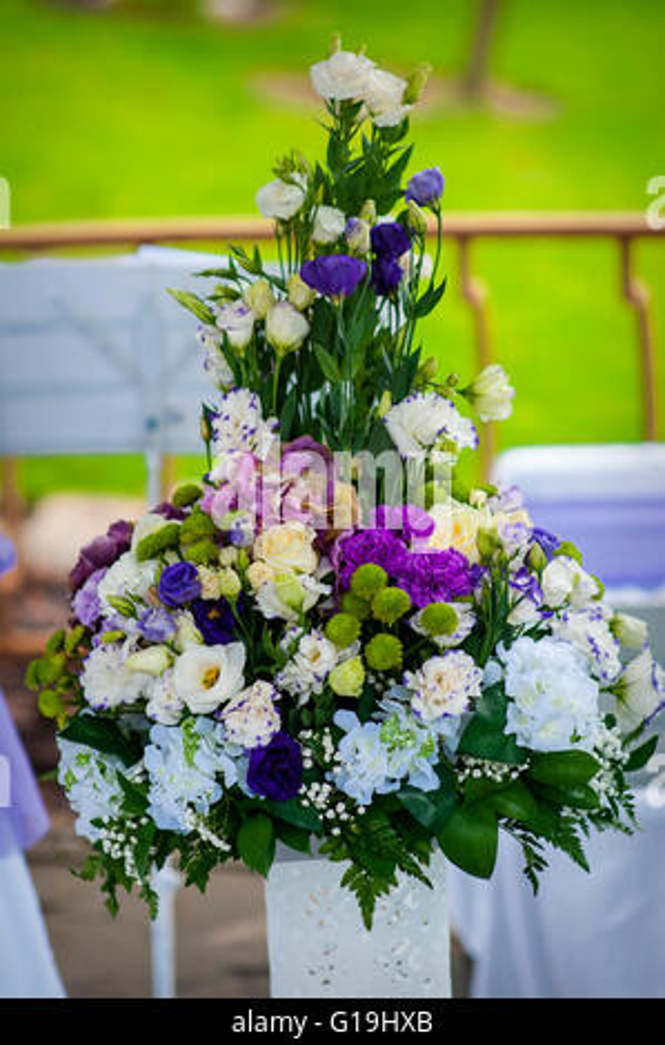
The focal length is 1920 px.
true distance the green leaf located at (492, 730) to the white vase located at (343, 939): 0.8 feet
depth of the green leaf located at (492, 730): 5.6 feet
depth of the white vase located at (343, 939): 5.8 feet
